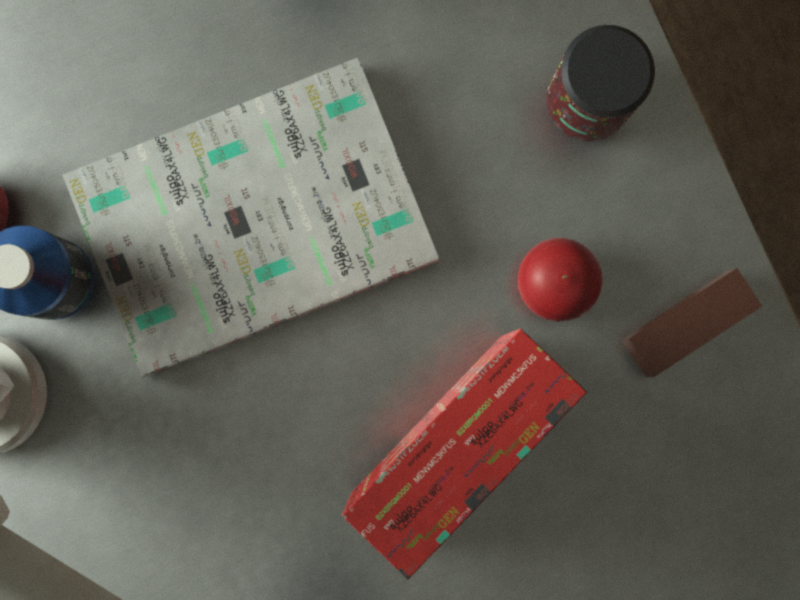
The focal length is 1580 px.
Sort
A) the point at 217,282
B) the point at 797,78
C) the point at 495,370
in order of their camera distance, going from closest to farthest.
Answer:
the point at 495,370
the point at 217,282
the point at 797,78

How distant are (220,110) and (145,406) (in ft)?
0.777

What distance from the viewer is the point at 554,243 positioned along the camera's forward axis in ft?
3.859

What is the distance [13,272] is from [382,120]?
30.1cm

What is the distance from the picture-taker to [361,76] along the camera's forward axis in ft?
3.934

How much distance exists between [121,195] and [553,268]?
33.1 cm

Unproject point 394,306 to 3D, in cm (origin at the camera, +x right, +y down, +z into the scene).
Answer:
(-0.4, 0.5, 122.0)

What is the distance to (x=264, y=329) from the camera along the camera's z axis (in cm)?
120.6

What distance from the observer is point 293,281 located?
1.192m

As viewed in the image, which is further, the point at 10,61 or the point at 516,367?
the point at 10,61

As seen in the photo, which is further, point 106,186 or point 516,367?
point 106,186

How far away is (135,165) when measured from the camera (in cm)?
119.6

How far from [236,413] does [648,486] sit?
322mm

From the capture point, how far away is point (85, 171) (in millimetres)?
1196

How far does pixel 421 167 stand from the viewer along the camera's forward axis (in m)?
1.226

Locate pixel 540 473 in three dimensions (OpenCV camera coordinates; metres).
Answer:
(0.108, 0.134, 1.214)

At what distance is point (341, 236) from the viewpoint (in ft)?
3.914

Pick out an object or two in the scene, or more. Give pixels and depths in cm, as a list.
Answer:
- bottle (42, 274): 110.6 cm
- can (600, 82): 110.6 cm
